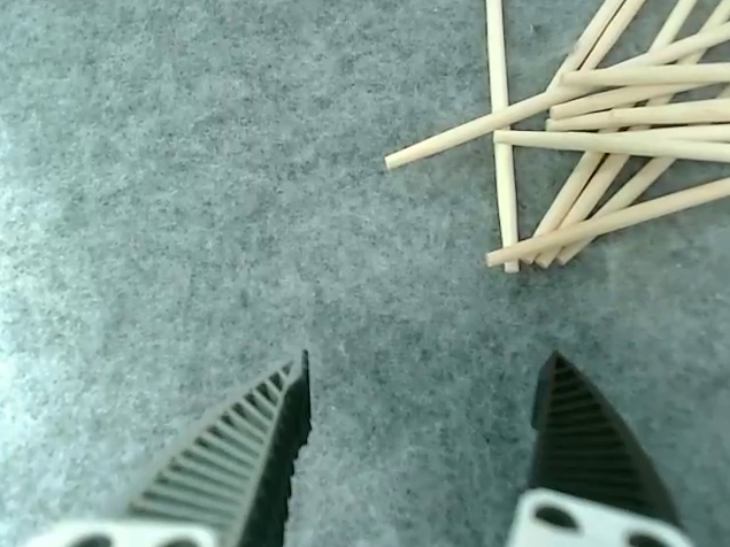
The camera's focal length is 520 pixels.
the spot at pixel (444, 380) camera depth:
5.5 inches
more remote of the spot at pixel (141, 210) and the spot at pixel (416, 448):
the spot at pixel (141, 210)
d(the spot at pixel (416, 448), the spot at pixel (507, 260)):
2.2 inches
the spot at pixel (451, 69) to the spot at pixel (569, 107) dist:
1.5 inches
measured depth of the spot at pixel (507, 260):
5.6 inches
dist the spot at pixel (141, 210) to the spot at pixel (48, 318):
1.7 inches
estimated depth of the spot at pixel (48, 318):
6.2 inches
